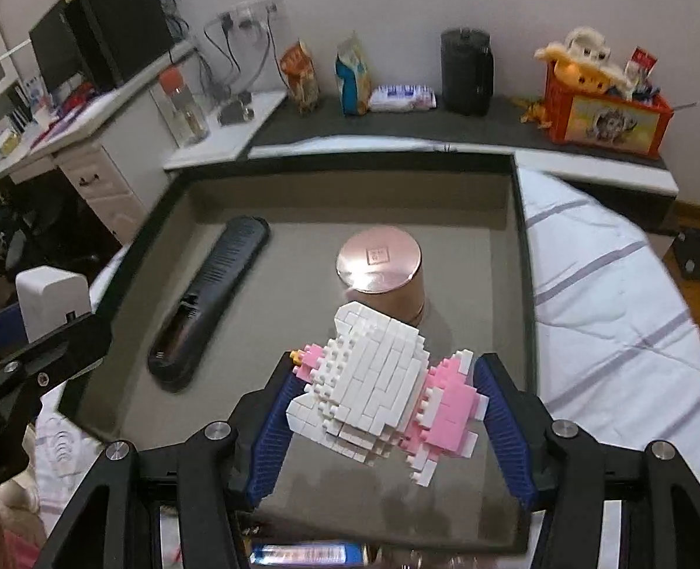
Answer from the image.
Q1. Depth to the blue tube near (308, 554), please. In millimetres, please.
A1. Depth: 143 mm.

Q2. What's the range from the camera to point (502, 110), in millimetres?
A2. It's about 859 mm away.

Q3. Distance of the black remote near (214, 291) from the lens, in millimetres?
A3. Looks like 249 mm.

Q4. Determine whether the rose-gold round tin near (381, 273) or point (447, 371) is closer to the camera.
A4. Point (447, 371) is in front.

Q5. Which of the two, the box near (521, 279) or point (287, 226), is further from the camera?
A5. Point (287, 226), I'd say.

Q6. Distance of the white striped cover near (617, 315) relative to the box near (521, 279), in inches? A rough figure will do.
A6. Somewhere around 3 in.

